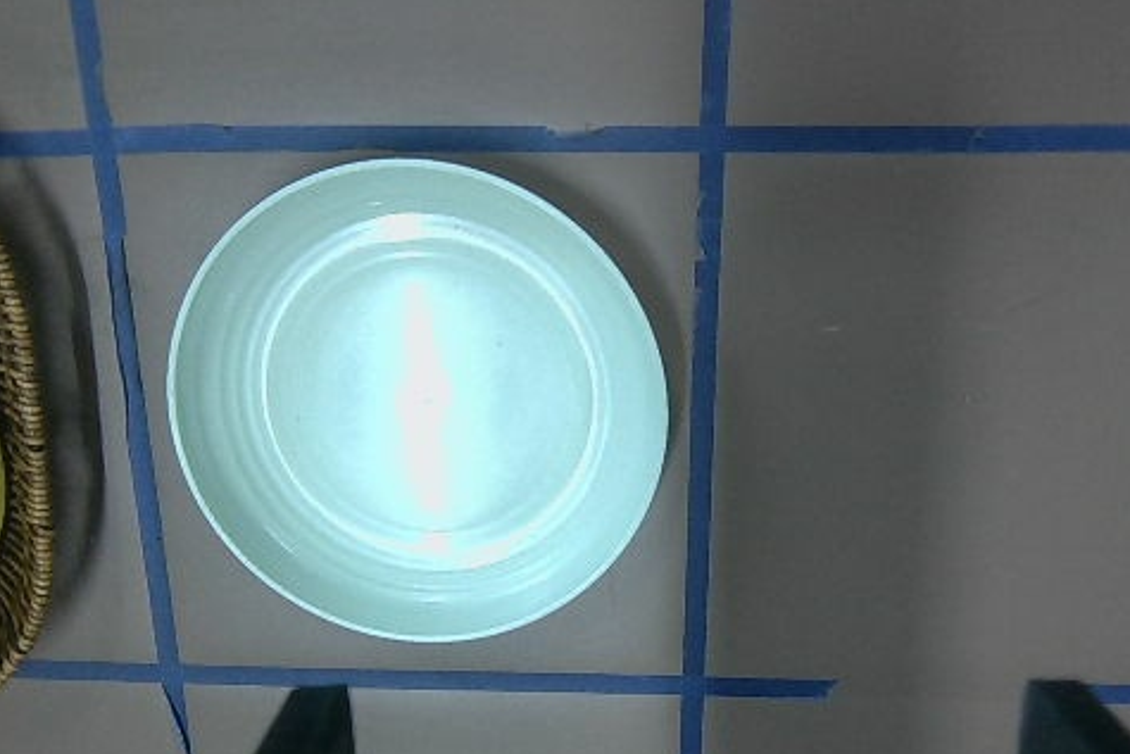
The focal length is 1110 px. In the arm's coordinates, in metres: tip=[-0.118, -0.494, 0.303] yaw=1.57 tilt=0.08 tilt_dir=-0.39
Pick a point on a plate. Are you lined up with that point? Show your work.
Plate: pixel (419, 407)
Going straight down, the gripper lands at: (671, 330)
Gap right in the picture ≈ -0.103 m
Gap up in the picture ≈ -0.030 m
Picture right, in the arm's axes = (cos(yaw), sin(yaw)) = (cos(1.57), sin(1.57)) = (0.001, 1.000)
Picture up, in the arm's axes = (-sin(yaw), cos(yaw)) = (-1.000, 0.001)
Move = gap right · picture right + gap up · picture up = -0.103 · (0.001, 1.000) + (-0.030) · (-1.000, 0.001) = (0.030, -0.103) m
Target = tip + move = (-0.118, -0.494) + (0.030, -0.103) = (-0.088, -0.597) m
Distance to move = √(0.030² + (-0.103)²) = 0.107 m
Lined up (within 0.02 m)? 0.107 ≥ 0.02, so no
